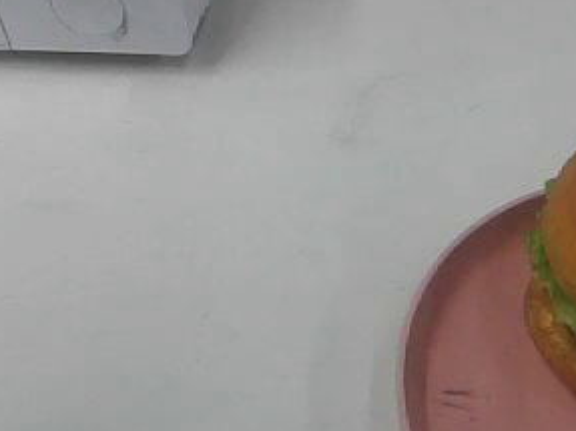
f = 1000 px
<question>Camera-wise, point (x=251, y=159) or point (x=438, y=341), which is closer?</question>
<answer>point (x=438, y=341)</answer>
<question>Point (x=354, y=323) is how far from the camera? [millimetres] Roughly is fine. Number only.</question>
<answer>426</answer>
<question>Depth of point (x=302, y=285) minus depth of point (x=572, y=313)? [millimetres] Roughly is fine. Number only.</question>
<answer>98</answer>
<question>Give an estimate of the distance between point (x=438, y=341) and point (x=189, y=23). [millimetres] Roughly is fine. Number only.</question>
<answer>220</answer>
